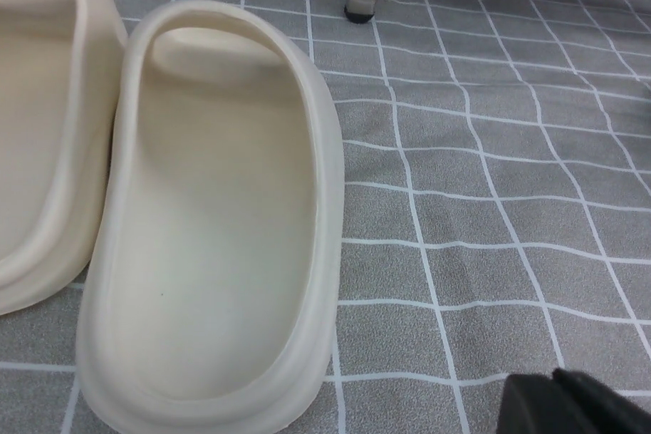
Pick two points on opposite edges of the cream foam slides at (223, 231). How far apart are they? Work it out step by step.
Real size ≈ 9.0 cm
Endpoints: (103, 210), (341, 252)
Size in the image = √((341 - 103)² + (252 - 210)²) = 242 px
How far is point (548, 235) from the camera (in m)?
0.325
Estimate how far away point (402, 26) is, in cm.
47.5
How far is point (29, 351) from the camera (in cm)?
23.3
